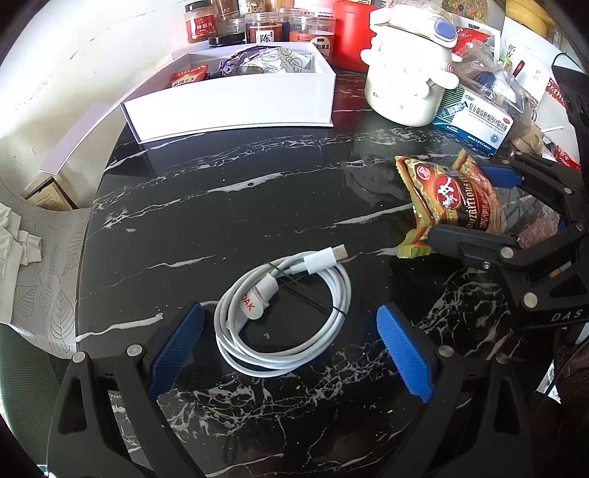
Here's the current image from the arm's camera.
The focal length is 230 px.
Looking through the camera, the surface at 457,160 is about 132 mm away.
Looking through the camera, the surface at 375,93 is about 213 mm away.
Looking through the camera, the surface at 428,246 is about 125 mm away.
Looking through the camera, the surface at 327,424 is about 86 mm away.
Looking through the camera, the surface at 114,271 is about 128 mm away.
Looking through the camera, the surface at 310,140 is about 202 mm away.
